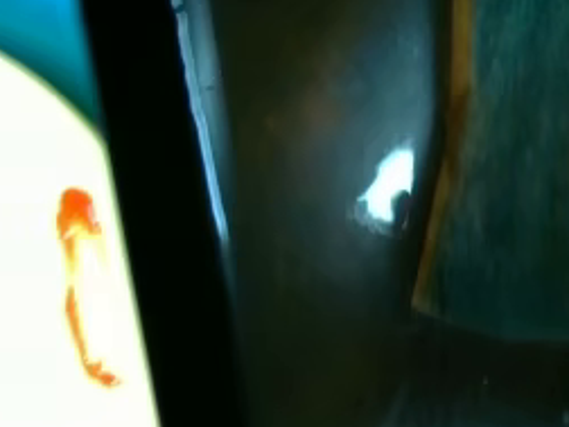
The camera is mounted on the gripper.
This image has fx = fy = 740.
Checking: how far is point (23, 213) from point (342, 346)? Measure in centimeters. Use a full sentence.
Measured in 3D, the distance from point (23, 213) to point (342, 346) is 10.7 centimeters.
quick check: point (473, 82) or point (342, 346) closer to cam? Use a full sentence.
Comparing point (473, 82) and point (342, 346), the smaller distance from the camera belongs to point (473, 82).
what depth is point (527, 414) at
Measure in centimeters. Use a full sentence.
The distance between the lens and point (527, 414) is 20.1 centimeters.
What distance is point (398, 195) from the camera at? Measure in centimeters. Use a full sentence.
Point (398, 195) has a depth from the camera of 20.4 centimeters.
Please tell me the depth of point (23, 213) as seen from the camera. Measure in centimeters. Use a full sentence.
Along the camera's viewing axis, point (23, 213) is 24.3 centimeters out.
